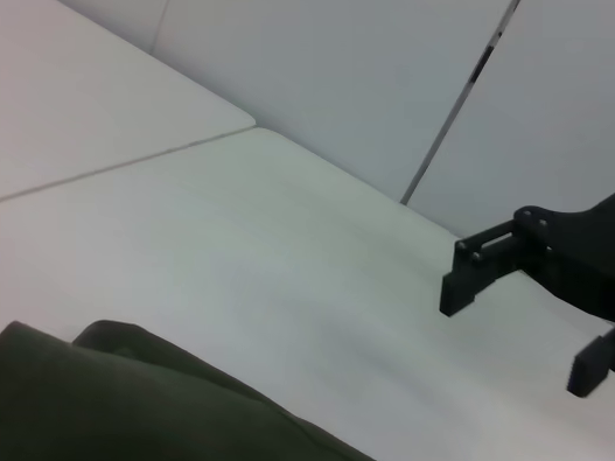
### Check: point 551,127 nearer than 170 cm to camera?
Yes

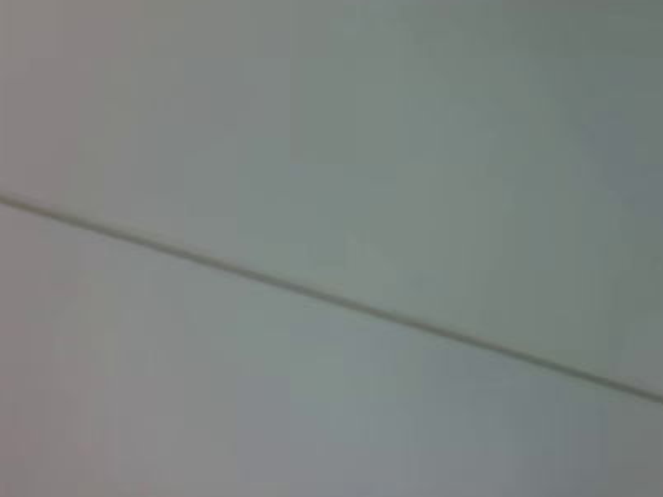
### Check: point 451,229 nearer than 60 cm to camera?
Yes

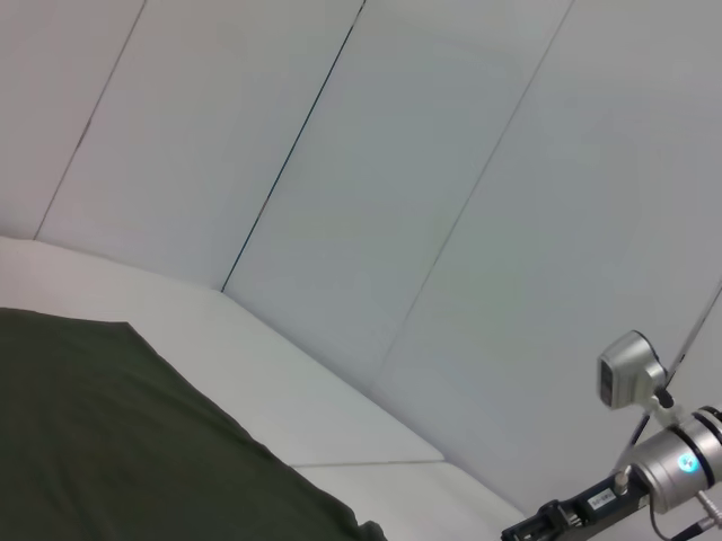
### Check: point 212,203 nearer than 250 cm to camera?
Yes

